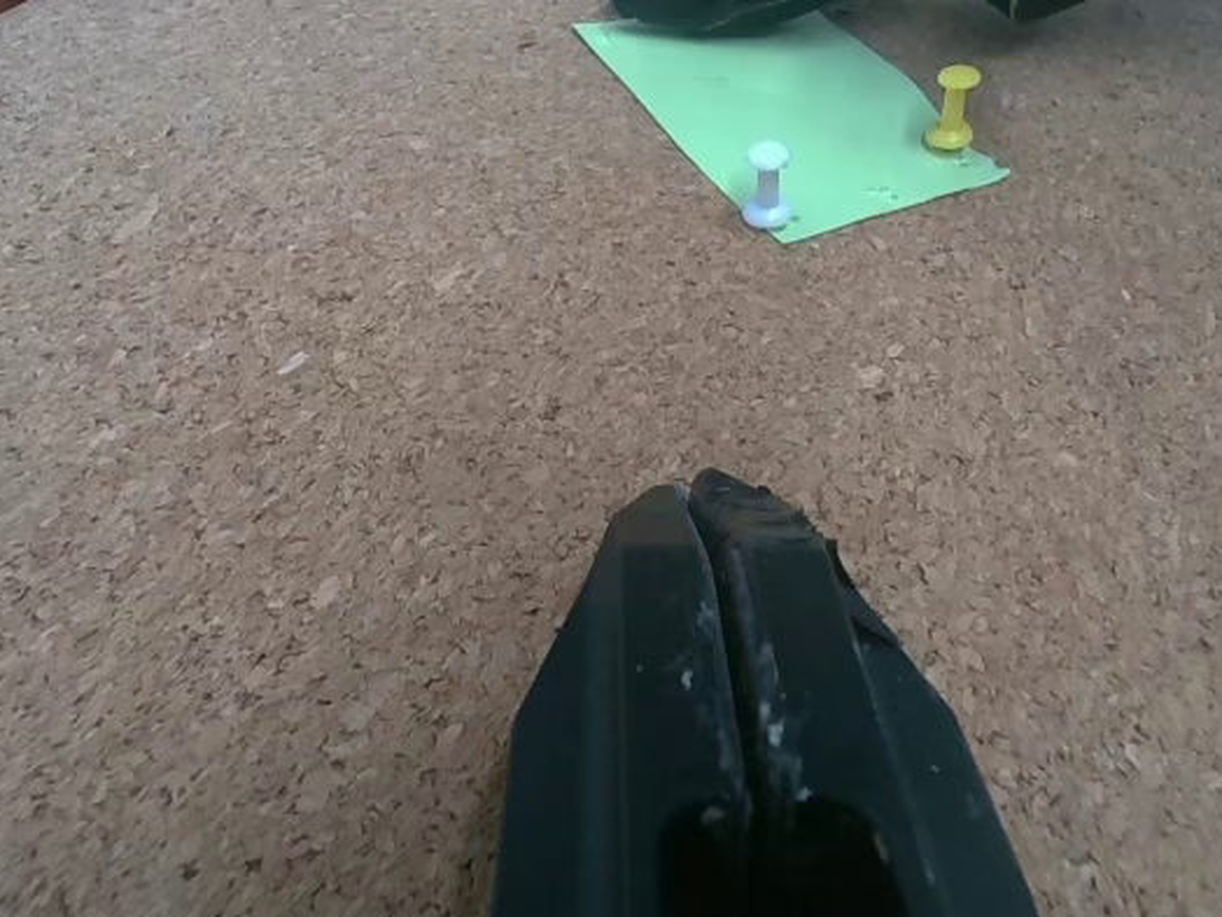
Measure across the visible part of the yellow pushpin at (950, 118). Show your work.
Real size ≈ 1.4 cm
Endpoints: (946, 149), (959, 66)
Size in the image = √((959 − 946)² + (149 − 66)²) = 84 px
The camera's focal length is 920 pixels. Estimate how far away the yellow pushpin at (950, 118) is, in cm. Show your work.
Distance from the camera = focal length × real size ÷ size in the image = 920 × 1.4 ÷ 84 = 15.3 cm
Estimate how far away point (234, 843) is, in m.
0.084
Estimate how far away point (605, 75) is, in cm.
17.5
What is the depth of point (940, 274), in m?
0.141
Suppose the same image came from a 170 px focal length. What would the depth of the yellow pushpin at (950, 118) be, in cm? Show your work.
Distance from the camera = focal length × real size ÷ size in the image = 170 × 1.4 ÷ 84 = 2.8 cm
